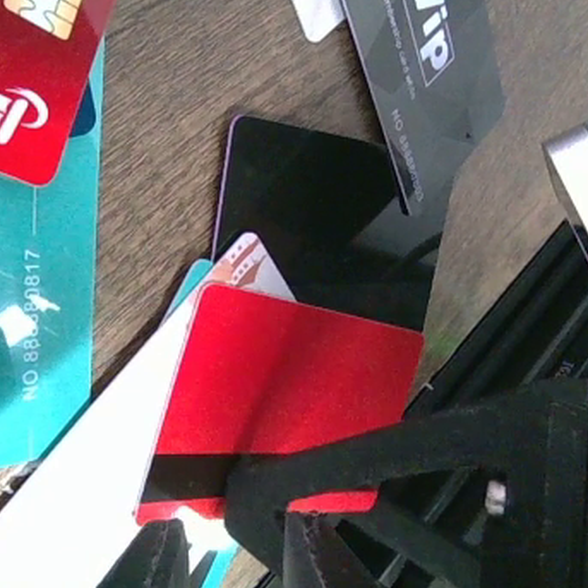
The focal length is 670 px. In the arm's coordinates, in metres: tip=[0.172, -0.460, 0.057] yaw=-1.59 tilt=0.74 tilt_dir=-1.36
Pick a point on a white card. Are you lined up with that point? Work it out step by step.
White card: pixel (81, 487)
Going straight down, the gripper lands at: (77, 446)
Gap right in the picture ≈ 0.000 m
Gap up in the picture ≈ -0.009 m
Picture right, in the arm's axes = (cos(yaw), sin(yaw)) = (cos(-1.59), sin(-1.59)) = (-0.019, -1.000)
Picture up, in the arm's axes = (-sin(yaw), cos(yaw)) = (1.000, -0.019)
Move = gap right × picture right + gap up × picture up = 0.000 × (-0.019, -1.000) + (-0.009) × (1.000, -0.019) = (-0.009, 0.000) m
Target = tip + move = (0.172, -0.460) + (-0.009, 0.000) = (0.163, -0.460) m
Length of the move = √((-0.009)² + 0.000²) = 0.009 m
Lined up (within 0.02 m)? 0.009 < 0.02, so yes
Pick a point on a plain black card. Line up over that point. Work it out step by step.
Plain black card: pixel (321, 211)
Going straight down, the gripper lands at: (77, 446)
Gap right in the picture ≈ 0.066 m
Gap up in the picture ≈ 0.038 m
Picture right, in the arm's axes = (cos(yaw), sin(yaw)) = (cos(-1.59), sin(-1.59)) = (-0.019, -1.000)
Picture up, in the arm's axes = (-sin(yaw), cos(yaw)) = (1.000, -0.019)
Move = gap right × picture right + gap up × picture up = 0.066 × (-0.019, -1.000) + 0.038 × (1.000, -0.019) = (0.037, -0.067) m
Target = tip + move = (0.172, -0.460) + (0.037, -0.067) = (0.209, -0.527) m
Length of the move = √(0.037² + (-0.067)²) = 0.077 m
Lined up already (within 0.02 m)? 0.077 ≥ 0.02, so no
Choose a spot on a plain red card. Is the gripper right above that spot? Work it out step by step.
Plain red card: pixel (278, 384)
Going straight down, the gripper lands at: (77, 446)
Gap right in the picture ≈ 0.053 m
Gap up in the picture ≈ -0.002 m
Picture right, in the arm's axes = (cos(yaw), sin(yaw)) = (cos(-1.59), sin(-1.59)) = (-0.019, -1.000)
Picture up, in the arm's axes = (-sin(yaw), cos(yaw)) = (1.000, -0.019)
Move = gap right × picture right + gap up × picture up = 0.053 × (-0.019, -1.000) + (-0.002) × (1.000, -0.019) = (-0.003, -0.053) m
Target = tip + move = (0.172, -0.460) + (-0.003, -0.053) = (0.169, -0.513) m
Length of the move = √((-0.003)² + (-0.053)²) = 0.053 m
Lined up (within 0.02 m)? 0.053 ≥ 0.02, so no
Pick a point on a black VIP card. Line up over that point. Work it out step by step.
Black VIP card: pixel (415, 16)
Going straight down, the gripper lands at: (77, 446)
Gap right in the picture ≈ 0.097 m
Gap up in the picture ≈ 0.084 m
Picture right, in the arm's axes = (cos(yaw), sin(yaw)) = (cos(-1.59), sin(-1.59)) = (-0.019, -1.000)
Picture up, in the arm's axes = (-sin(yaw), cos(yaw)) = (1.000, -0.019)
Move = gap right × picture right + gap up × picture up = 0.097 × (-0.019, -1.000) + 0.084 × (1.000, -0.019) = (0.082, -0.099) m
Target = tip + move = (0.172, -0.460) + (0.082, -0.099) = (0.254, -0.559) m
Length of the move = √(0.082² + (-0.099)²) = 0.129 m
Lined up already (within 0.02 m)? 0.129 ≥ 0.02, so no
